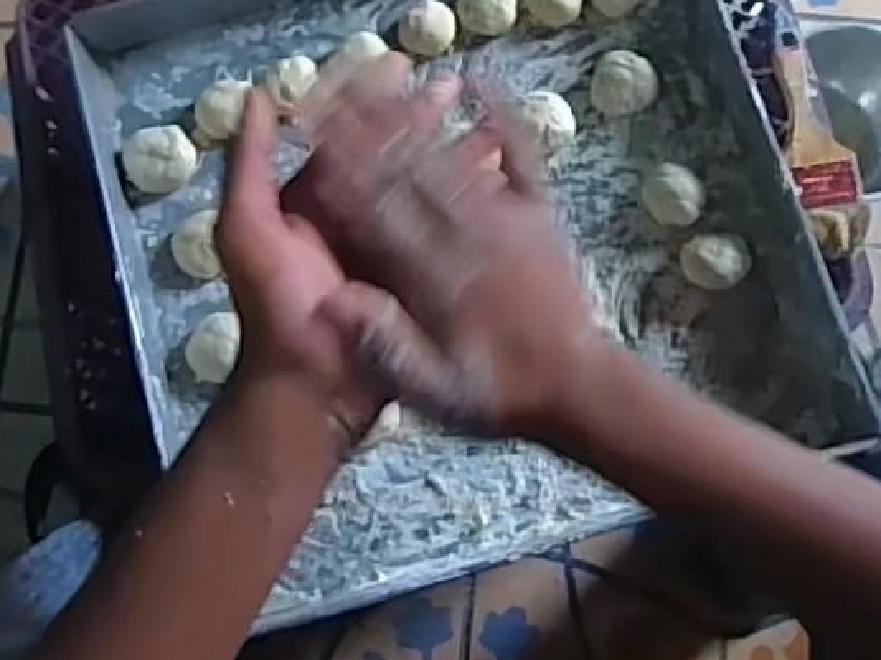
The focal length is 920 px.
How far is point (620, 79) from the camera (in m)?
0.68
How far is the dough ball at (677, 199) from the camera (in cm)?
66.8
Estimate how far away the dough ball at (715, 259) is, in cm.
65.6
